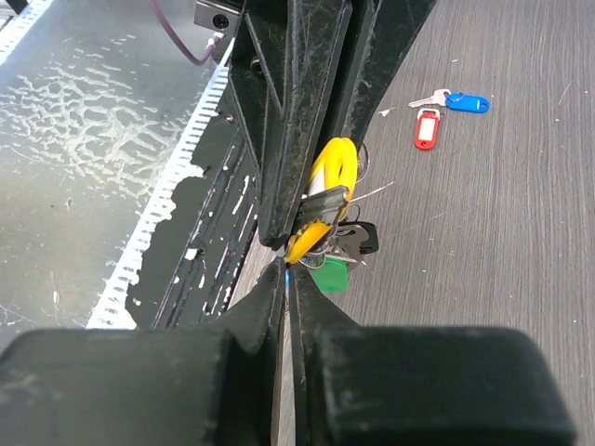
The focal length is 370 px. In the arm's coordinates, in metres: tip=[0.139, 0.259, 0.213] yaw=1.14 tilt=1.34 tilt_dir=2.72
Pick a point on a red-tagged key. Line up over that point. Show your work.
Red-tagged key: at (429, 116)
Where the gripper would land: (287, 270)
Error right in the image ≈ 0.149 m
Error up in the image ≈ 0.249 m
Image right, in the arm's axes = (cos(yaw), sin(yaw)) = (cos(1.14), sin(1.14)) = (0.418, 0.909)
Image up, in the arm's axes = (-sin(yaw), cos(yaw)) = (-0.909, 0.418)
Move = error right * image right + error up * image up = 0.149 * (0.418, 0.909) + 0.249 * (-0.909, 0.418) = (-0.164, 0.240) m
New position = tip + move = (0.139, 0.259) + (-0.164, 0.240) = (-0.025, 0.499) m
Distance to move = sqrt((-0.164)^2 + 0.240^2) = 0.291 m
Lined up to begin with (within 0.02 m)? 0.291 >= 0.02, so no
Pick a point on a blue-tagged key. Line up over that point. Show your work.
Blue-tagged key: at (457, 101)
Where the gripper would land: (287, 270)
Error right in the image ≈ 0.185 m
Error up in the image ≈ 0.269 m
Image right, in the arm's axes = (cos(yaw), sin(yaw)) = (cos(1.14), sin(1.14)) = (0.418, 0.909)
Image up, in the arm's axes = (-sin(yaw), cos(yaw)) = (-0.909, 0.418)
Move = error right * image right + error up * image up = 0.185 * (0.418, 0.909) + 0.269 * (-0.909, 0.418) = (-0.167, 0.281) m
New position = tip + move = (0.139, 0.259) + (-0.167, 0.281) = (-0.028, 0.540) m
Distance to move = sqrt((-0.167)^2 + 0.281^2) = 0.327 m
Lined up to begin with (within 0.02 m)? 0.327 >= 0.02, so no
